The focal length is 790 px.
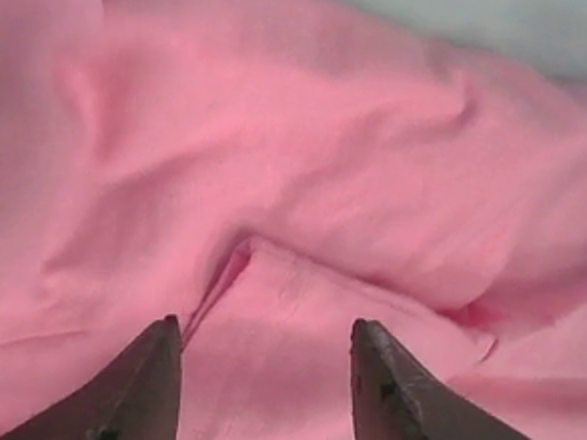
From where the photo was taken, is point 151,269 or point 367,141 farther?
point 367,141

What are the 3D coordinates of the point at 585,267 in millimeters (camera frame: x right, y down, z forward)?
(127, 21, 342)

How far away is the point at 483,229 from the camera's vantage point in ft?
0.884

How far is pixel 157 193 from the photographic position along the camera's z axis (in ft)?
0.672

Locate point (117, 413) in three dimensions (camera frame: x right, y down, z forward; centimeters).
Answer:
(-2.2, 2.4, 9.6)

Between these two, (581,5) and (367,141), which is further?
(581,5)

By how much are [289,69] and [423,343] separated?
100mm

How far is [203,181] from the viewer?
211 millimetres

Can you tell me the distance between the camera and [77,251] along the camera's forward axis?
7.65 inches

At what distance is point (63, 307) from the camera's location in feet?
0.639

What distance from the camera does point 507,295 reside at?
0.306m

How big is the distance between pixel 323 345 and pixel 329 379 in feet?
0.034

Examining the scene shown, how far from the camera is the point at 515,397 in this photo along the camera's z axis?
32.7 centimetres

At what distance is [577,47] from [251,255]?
0.578 ft

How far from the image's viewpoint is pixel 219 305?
8.77 inches

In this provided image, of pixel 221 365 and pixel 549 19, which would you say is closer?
pixel 221 365

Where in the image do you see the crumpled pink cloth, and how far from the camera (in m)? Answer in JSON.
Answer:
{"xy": [325, 161], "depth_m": 0.229}

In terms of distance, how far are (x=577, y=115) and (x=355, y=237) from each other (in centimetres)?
10.2
